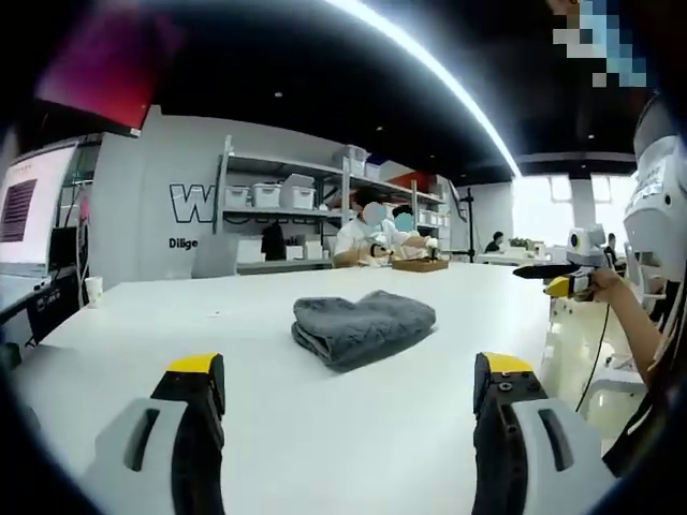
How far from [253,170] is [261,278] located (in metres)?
1.961

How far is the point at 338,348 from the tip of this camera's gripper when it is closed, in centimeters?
17.8

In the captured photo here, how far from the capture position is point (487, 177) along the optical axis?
477.8 cm

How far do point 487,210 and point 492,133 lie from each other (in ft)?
10.149

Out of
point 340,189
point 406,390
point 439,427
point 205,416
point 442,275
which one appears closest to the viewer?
point 205,416

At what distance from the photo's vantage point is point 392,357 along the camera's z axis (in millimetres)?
320

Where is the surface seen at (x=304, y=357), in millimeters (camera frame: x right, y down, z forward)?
(-66, 153, 319)

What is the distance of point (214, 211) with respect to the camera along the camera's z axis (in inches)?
92.27

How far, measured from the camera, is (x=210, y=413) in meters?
0.061

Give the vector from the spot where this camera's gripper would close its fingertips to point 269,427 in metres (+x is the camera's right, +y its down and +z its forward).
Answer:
(-0.072, 0.114, 0.040)

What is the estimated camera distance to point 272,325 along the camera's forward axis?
1.454 ft

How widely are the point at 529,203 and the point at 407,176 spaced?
127.73 inches

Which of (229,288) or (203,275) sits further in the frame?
(203,275)

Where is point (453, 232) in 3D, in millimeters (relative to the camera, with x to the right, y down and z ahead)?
(2779, -658, 5484)

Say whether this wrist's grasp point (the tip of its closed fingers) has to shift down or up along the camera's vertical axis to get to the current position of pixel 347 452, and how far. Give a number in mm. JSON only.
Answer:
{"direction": "down", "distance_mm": 117}

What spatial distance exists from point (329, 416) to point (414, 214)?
387.2 centimetres

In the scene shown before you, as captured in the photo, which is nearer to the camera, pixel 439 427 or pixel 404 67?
pixel 439 427

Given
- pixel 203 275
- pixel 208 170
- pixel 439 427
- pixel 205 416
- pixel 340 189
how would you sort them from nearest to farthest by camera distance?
pixel 205 416, pixel 439 427, pixel 203 275, pixel 208 170, pixel 340 189

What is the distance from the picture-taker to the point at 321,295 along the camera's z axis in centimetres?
71.2

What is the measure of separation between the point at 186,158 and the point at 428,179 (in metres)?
4.815

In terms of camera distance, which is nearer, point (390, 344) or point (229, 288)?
point (390, 344)

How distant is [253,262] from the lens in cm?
222.6

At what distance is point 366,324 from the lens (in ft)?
1.088

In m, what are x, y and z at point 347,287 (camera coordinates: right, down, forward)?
(-0.001, 0.113, 0.866)

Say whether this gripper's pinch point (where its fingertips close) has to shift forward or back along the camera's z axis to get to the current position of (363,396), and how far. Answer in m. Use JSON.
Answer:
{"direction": "forward", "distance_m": 0.103}

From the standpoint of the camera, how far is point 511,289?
74.2 cm

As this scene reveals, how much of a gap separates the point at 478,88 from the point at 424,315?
10.887ft
